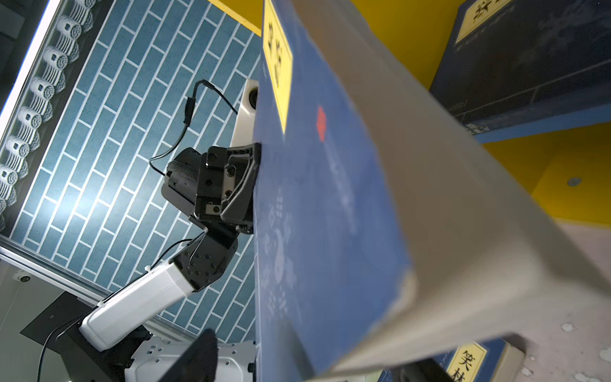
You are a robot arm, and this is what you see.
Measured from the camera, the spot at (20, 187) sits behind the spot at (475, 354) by 376 millimetres.
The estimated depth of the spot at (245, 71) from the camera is 639 millimetres.
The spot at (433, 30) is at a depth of 246 millimetres.
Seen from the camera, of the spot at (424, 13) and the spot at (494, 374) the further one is the spot at (424, 13).
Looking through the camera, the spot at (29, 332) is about 621 millimetres away.
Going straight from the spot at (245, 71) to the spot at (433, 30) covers 507 millimetres.
